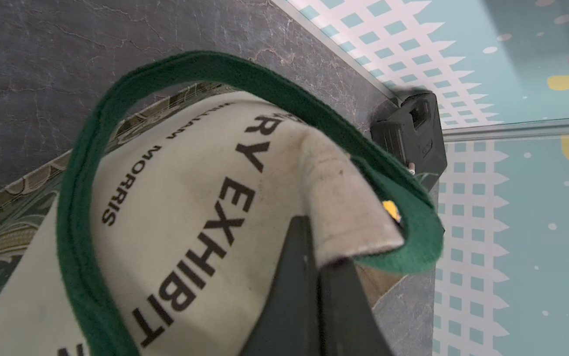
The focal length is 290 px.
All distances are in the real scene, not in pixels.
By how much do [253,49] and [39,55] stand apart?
251 millimetres

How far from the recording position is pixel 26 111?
227 mm

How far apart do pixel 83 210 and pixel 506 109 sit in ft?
2.55

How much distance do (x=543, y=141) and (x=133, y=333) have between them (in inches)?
34.89

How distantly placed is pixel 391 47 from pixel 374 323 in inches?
20.05

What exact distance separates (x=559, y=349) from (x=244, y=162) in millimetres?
879

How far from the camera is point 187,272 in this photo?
4.05 inches

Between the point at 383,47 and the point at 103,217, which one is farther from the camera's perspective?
the point at 383,47

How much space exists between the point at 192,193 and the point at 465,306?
0.88 m

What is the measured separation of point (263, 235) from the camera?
0.10 m

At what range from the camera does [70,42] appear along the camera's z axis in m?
0.25

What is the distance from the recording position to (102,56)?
0.27 m

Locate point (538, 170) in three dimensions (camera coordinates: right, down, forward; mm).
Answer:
(571, -20, 708)

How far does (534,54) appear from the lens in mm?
482

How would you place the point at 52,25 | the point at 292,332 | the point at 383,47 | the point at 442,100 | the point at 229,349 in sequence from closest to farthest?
the point at 292,332
the point at 229,349
the point at 52,25
the point at 383,47
the point at 442,100

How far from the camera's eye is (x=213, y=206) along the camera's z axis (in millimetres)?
108

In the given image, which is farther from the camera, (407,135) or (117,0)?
(407,135)

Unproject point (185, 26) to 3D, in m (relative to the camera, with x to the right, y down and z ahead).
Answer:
(-0.117, -0.168, 0.327)

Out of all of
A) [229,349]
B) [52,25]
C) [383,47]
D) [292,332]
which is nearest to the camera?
[292,332]

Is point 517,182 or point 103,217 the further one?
point 517,182

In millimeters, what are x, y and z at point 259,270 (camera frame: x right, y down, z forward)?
(-9, 28, 99)

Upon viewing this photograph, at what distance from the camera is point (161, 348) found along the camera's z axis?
10.2 centimetres

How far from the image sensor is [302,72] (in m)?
0.47
